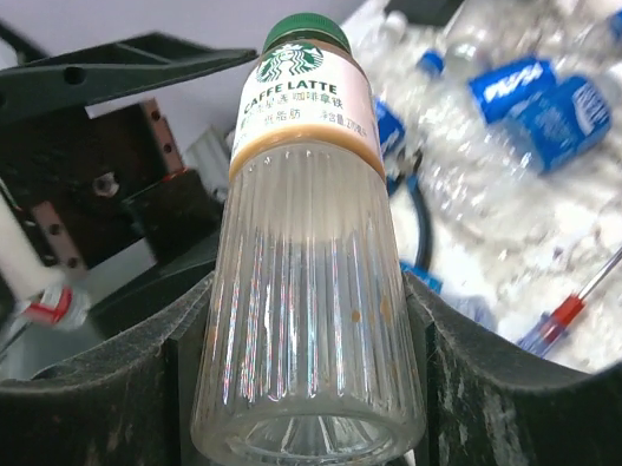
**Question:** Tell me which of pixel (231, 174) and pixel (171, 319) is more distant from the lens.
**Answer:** Pixel (231, 174)

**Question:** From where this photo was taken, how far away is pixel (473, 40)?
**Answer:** 0.503 meters

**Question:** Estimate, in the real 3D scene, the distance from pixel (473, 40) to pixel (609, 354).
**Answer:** 0.354 meters

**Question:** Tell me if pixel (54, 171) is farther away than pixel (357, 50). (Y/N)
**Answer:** N

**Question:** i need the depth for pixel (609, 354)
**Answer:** 0.330 meters

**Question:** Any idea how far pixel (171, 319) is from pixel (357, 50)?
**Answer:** 0.647 meters

